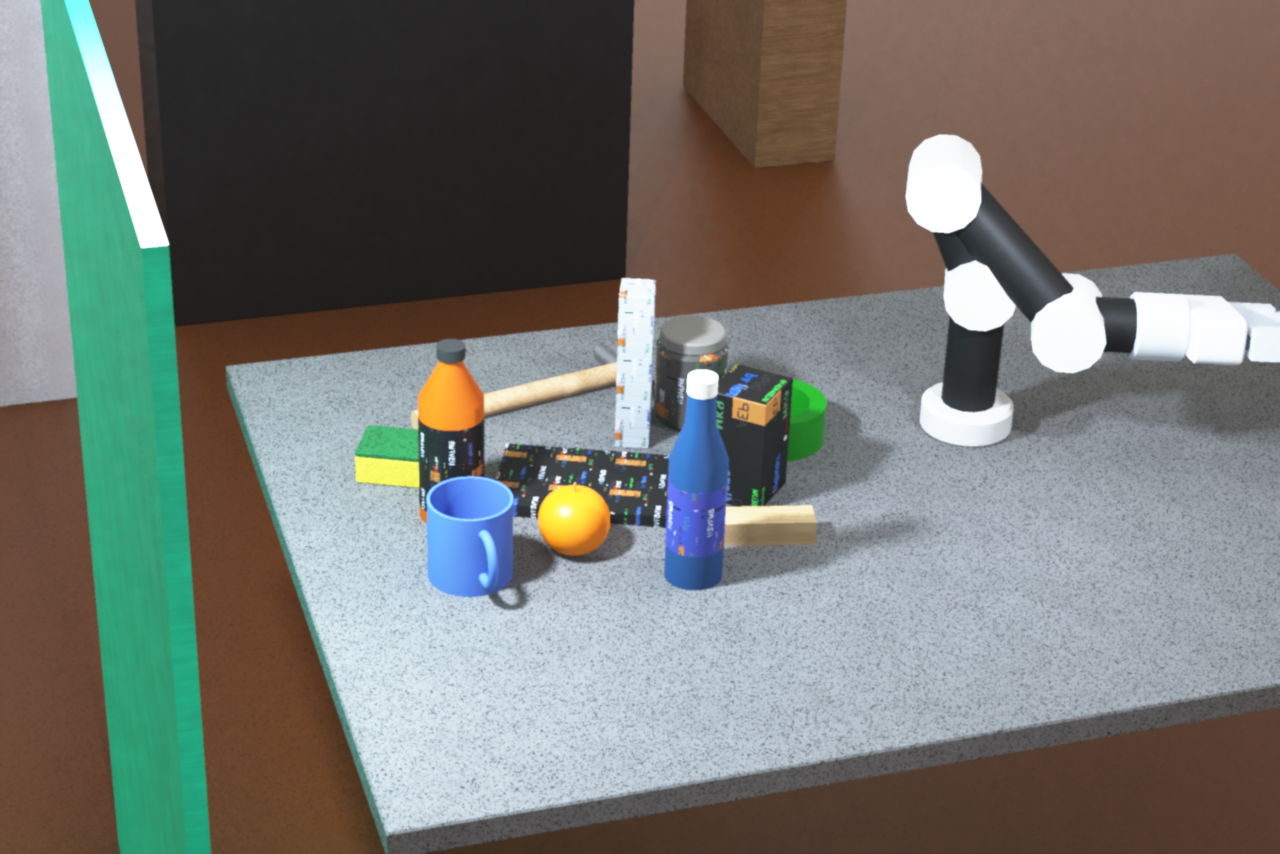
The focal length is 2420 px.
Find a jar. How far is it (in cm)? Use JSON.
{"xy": [682, 357], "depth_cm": 271.6}
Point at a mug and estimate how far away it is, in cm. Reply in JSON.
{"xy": [470, 536], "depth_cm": 241.5}
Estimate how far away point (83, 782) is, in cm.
326.6
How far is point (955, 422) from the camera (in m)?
2.737
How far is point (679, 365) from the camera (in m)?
2.719
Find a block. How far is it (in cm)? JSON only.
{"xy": [770, 526], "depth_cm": 254.3}
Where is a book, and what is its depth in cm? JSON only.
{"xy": [595, 470], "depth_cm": 265.2}
